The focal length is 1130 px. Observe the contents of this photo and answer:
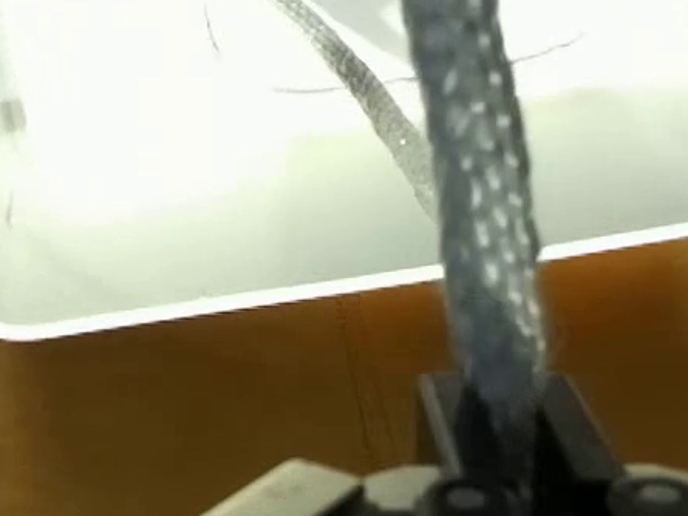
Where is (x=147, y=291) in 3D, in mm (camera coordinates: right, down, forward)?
(-82, 14, 473)

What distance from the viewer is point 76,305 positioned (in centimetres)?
46.3

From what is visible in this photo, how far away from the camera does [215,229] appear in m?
0.52

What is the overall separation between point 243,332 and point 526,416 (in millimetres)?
408

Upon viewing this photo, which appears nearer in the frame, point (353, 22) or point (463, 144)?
point (463, 144)

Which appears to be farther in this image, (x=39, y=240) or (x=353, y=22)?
(x=353, y=22)

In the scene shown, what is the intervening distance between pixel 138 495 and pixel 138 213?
0.14 metres

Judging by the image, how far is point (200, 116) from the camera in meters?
0.58

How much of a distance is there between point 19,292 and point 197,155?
14.8 cm

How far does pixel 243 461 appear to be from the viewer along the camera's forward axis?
0.49 metres

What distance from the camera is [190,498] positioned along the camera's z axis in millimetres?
468

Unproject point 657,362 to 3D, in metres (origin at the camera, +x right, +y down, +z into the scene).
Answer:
(0.152, 0.051, 0.552)

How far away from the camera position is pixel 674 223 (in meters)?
0.49

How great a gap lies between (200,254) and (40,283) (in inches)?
2.73

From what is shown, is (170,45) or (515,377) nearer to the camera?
(515,377)

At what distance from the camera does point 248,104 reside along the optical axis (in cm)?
58.6

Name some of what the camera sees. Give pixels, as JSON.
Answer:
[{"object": "grey rope", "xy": [458, 13]}]

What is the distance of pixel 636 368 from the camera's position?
54.8cm
